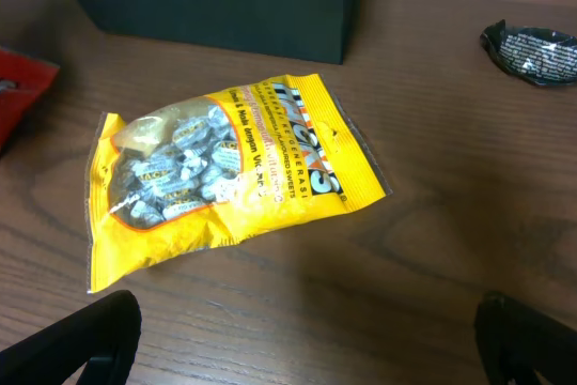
> left or right for the red packet @ column 11, row 78
Tell me briefly.
Left!
> Give me the fingertip distance to the yellow sweet bag @ column 243, row 164. I need it in millimeters. A rough figure will do. Tell me briefly.
The yellow sweet bag @ column 243, row 164 is 111mm away.
> How much further along its pointing direction must the tool tip go to reach the level of the red packet @ column 11, row 78, in millimeters? A rough figure will do. Tell me briefly.
181mm along the approach axis.
> The red packet @ column 11, row 78 relative to the end effector axis, up/down, as seen from the wrist camera, in millimeters? A rough figure will do. Tell me briefly.
You need 43mm up.
